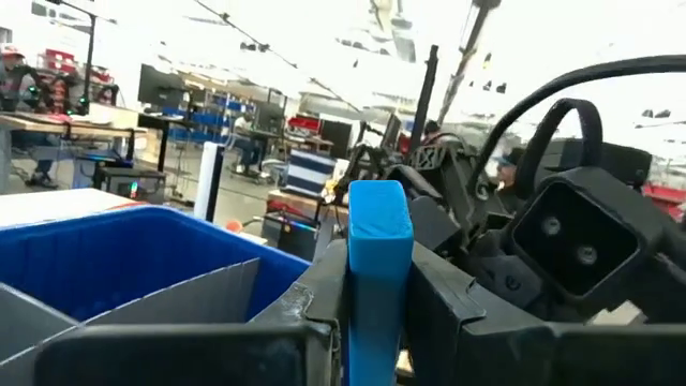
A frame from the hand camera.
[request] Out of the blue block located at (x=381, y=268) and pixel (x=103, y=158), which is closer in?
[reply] blue block located at (x=381, y=268)
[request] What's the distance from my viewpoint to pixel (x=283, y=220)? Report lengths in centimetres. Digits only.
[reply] 245.9
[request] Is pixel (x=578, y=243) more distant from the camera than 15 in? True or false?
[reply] false
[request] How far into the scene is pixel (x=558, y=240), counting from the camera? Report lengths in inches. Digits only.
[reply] 6.3
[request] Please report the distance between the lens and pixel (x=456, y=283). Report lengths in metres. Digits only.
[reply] 0.074
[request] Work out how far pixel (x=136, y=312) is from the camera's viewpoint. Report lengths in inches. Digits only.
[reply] 13.2
